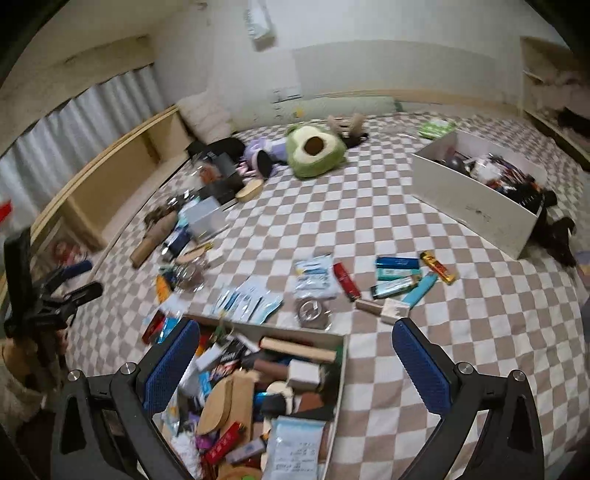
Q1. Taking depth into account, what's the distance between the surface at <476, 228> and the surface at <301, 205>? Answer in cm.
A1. 41.9 cm

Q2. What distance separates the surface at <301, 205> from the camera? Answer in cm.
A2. 56.3 cm

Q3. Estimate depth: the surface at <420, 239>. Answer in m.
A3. 0.402 m

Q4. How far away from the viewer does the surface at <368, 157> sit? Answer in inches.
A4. 25.7 in

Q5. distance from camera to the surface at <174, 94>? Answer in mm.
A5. 1066 mm

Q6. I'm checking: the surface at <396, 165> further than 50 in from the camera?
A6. Nope

